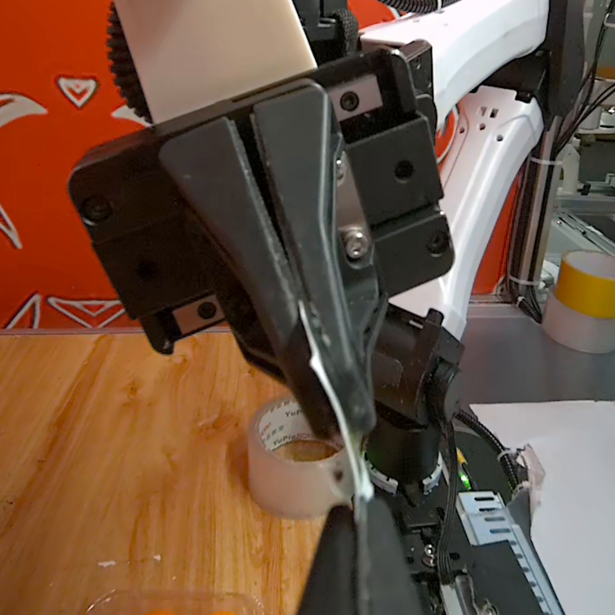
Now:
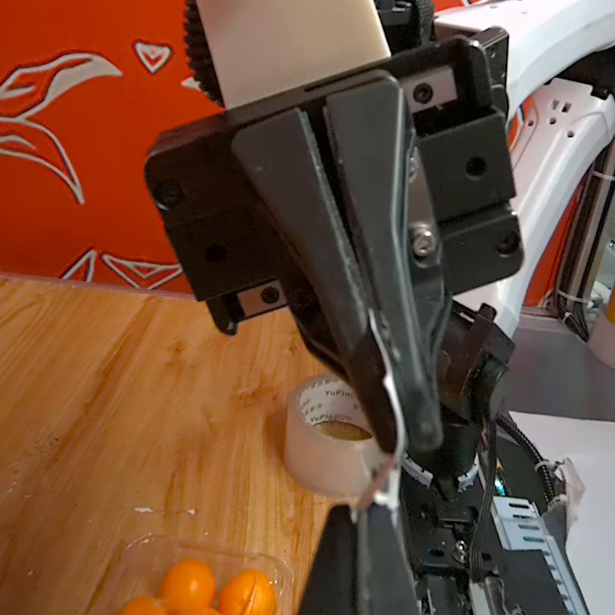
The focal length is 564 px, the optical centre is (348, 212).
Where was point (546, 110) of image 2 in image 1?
[475, 116]
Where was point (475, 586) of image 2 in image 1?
[446, 587]
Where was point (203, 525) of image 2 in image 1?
[171, 569]
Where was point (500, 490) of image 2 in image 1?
[466, 485]
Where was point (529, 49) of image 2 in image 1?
[452, 60]
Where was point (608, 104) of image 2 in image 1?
[532, 107]
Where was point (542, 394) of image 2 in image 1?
[501, 383]
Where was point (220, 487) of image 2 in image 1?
[185, 526]
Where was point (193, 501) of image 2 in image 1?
[159, 546]
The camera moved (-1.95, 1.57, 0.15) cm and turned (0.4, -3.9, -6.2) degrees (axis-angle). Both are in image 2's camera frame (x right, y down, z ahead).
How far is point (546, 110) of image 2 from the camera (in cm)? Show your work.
Match in image 1: (475, 116)
Lens distortion: small, but non-square pixels can throw off triangulation
Depth by eye ≈ 43.1 cm
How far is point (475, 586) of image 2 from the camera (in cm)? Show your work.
Match in image 1: (446, 587)
Lens distortion: small, but non-square pixels can throw off triangulation
Depth by eye ≈ 39.0 cm
